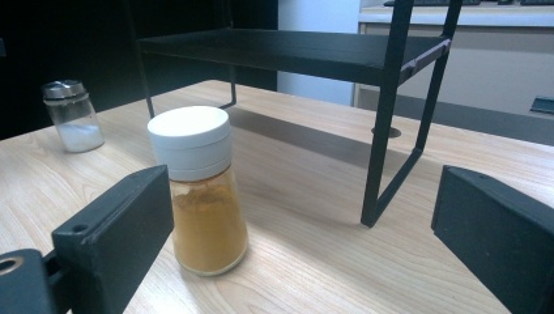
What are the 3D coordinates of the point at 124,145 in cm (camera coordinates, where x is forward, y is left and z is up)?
(56.2, 30.2, 2.2)

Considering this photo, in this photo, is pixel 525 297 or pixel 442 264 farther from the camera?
pixel 442 264

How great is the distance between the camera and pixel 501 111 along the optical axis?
1368 mm

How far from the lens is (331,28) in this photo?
1664mm

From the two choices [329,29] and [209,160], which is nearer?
[209,160]

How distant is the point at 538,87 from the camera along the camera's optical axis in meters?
1.225

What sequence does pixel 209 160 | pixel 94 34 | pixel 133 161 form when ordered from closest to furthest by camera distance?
pixel 209 160 < pixel 133 161 < pixel 94 34

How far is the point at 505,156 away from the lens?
464 millimetres

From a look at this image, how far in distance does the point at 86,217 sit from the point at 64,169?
530 millimetres

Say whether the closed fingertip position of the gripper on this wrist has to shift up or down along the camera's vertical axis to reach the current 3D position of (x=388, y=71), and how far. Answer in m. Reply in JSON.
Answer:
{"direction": "up", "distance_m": 0.080}

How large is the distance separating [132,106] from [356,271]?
73.9 centimetres

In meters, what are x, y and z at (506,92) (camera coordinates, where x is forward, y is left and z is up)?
(1.303, -1.061, 0.299)

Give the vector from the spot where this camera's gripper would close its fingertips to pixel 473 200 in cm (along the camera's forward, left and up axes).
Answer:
(-3.1, -4.8, -0.6)

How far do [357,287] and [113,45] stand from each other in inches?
39.24

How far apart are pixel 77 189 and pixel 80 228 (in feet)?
1.483

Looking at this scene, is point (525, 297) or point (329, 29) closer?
point (525, 297)

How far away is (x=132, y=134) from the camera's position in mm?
614

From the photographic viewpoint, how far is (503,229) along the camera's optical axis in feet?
0.235

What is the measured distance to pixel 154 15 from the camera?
1025mm

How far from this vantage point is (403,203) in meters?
0.370

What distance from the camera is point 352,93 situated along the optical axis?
178.8 centimetres

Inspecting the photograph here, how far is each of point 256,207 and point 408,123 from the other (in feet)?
1.324

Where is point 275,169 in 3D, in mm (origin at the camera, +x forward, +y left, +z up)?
(459, 3, -20)

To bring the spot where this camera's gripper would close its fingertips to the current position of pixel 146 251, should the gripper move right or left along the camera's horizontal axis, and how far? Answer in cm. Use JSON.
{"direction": "left", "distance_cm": 4.5}

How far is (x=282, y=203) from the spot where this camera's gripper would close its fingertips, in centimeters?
27.4

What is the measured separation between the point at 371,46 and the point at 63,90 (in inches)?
20.81

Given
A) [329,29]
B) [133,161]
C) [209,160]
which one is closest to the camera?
[209,160]
